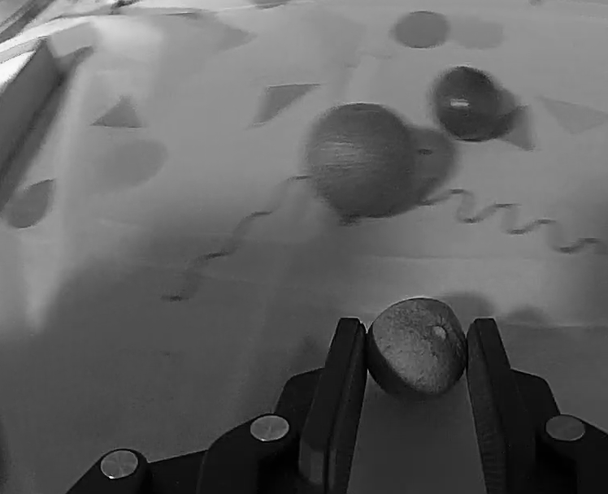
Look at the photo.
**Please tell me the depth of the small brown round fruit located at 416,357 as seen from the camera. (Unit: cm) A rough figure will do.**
11cm

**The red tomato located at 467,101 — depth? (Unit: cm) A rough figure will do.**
17cm

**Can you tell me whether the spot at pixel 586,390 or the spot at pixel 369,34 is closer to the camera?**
the spot at pixel 586,390

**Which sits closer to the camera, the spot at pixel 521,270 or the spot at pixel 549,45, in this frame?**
the spot at pixel 521,270

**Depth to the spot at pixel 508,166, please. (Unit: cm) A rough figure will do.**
17cm

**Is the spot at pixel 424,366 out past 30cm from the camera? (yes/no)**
no

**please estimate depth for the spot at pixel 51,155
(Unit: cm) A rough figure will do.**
23cm

